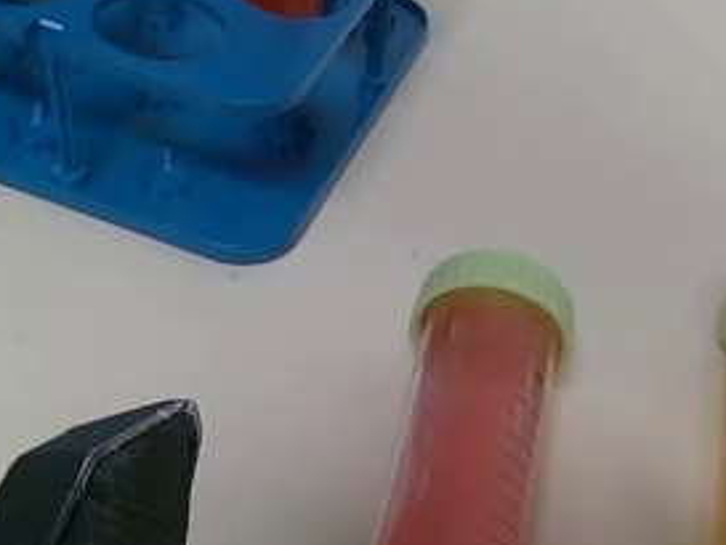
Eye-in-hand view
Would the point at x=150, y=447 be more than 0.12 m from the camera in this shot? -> no
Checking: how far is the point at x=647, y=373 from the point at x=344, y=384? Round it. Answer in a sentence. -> The distance separating the point at x=647, y=373 and the point at x=344, y=384 is roughly 0.07 m.
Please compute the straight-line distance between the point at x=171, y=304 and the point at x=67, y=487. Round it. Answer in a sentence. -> In the real scene, the point at x=171, y=304 and the point at x=67, y=487 are separated by 0.16 m, point to point.
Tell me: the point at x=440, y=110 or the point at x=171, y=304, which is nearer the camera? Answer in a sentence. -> Of the point at x=171, y=304 and the point at x=440, y=110, the one nearer the lens is the point at x=171, y=304.
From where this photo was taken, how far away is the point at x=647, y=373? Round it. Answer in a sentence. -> The camera sees the point at x=647, y=373 at a depth of 0.24 m.
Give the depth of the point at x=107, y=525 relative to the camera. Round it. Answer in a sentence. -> Judging by eye, the point at x=107, y=525 is 0.08 m from the camera.
